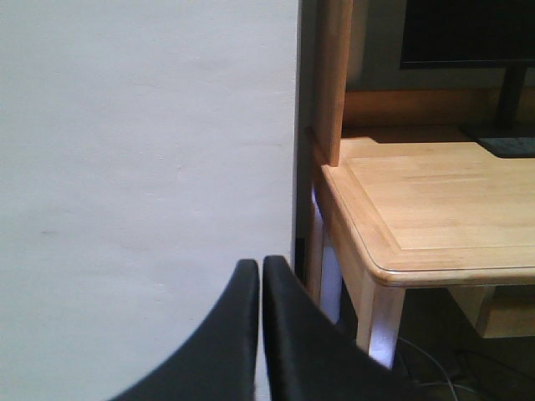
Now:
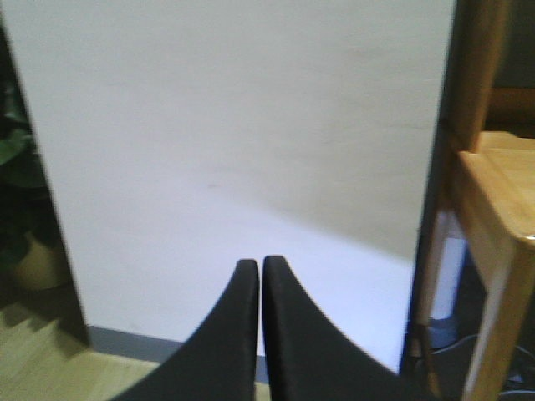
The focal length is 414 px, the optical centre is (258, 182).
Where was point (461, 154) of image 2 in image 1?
[324, 168]
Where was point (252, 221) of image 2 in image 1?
[105, 266]
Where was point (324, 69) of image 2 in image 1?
[163, 84]
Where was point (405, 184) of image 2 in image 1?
[272, 205]
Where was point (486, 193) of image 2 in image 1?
[347, 215]
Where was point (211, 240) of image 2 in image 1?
[57, 294]
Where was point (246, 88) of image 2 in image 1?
[70, 111]
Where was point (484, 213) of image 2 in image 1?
[347, 237]
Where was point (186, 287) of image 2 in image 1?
[36, 353]
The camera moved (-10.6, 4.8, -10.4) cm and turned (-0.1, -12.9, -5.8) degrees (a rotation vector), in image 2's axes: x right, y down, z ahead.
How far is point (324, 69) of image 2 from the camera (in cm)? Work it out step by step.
Match in image 1: (163, 84)
Lens distortion: small
Without the rotation = (163, 84) rotated by (0.1, 12.9, 5.8) degrees = (268, 81)
Shift in x = 268 − 324 = -56 px
Pixels from centre = 268 − 258 = 10 px
Depth = (focal length × move right − pixels from centre × move ahead) ÷ shift = (414 × (-10.6) − 10 × (-10.4)) ÷ (-56) = (-4388.4 − (-104)) ÷ (-56) = -4284.4 ÷ (-56) = 76.5 cm
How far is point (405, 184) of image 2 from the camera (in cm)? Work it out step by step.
Match in image 1: (272, 205)
Lens distortion: small
Without the rotation = (272, 205) rotated by (0.1, 12.9, 5.8) degrees = (365, 211)
Shift in x = 365 − 405 = -40 px
Pixels from centre = 365 − 258 = 107 px
Depth = (focal length × move right − pixels from centre × move ahead) ÷ shift = (414 × (-10.6) − 107 × (-10.4)) ÷ (-40) = (-4388.4 − (-1112.8)) ÷ (-40) = -3275.6 ÷ (-40) = 81.9 cm
